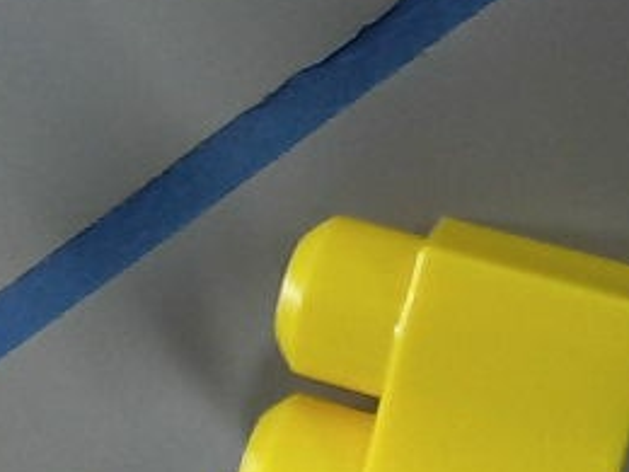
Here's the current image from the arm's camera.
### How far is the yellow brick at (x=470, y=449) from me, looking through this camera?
6.6 in

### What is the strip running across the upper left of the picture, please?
Blue tape

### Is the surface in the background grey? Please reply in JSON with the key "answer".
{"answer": "yes"}

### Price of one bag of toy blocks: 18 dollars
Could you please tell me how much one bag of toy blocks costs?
18 dollars

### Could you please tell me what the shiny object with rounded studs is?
A toy building block

